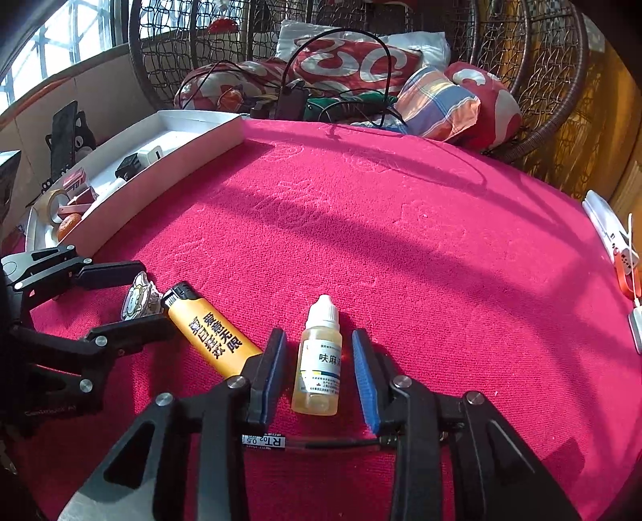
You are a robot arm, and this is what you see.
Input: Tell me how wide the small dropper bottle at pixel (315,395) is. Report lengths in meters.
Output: 0.019 meters.
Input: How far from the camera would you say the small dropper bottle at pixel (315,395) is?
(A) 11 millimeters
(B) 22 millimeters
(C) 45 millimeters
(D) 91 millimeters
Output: D
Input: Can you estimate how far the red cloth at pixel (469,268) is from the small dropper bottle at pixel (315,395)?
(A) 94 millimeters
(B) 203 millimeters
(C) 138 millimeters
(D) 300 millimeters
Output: C
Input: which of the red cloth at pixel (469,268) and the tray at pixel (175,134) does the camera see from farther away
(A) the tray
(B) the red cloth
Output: A
